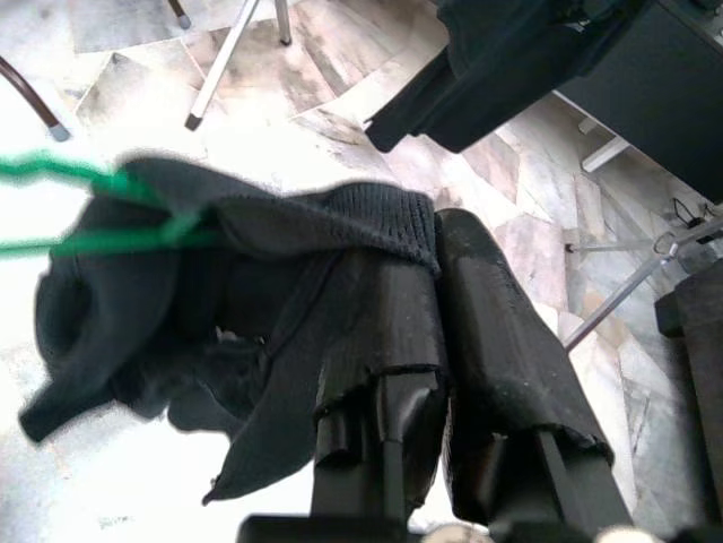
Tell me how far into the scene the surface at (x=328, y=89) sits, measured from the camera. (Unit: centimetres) Around 119.4 centimetres.
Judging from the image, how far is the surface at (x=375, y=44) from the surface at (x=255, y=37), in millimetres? Around 397 millimetres.
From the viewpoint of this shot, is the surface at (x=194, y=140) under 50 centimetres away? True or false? False.
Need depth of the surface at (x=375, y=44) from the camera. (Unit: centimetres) Around 138.7 centimetres.
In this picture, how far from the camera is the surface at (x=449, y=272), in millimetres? Around 69 millimetres.
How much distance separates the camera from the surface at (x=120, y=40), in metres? Around 0.961 metres.
